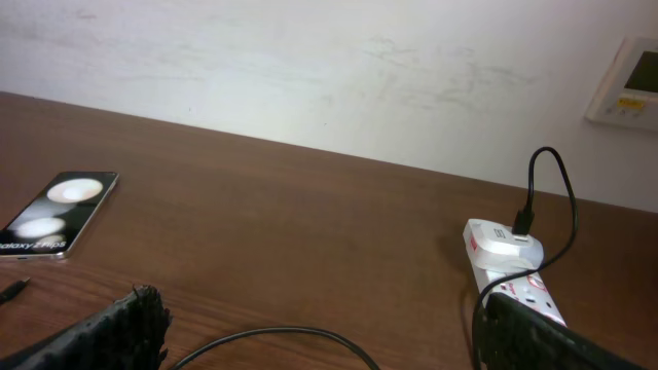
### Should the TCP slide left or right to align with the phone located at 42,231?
That's left.

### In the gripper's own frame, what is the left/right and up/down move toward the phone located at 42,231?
The gripper should go 11.5 inches left and 4.5 inches down.

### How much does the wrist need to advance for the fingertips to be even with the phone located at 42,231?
Around 8.4 inches to go.

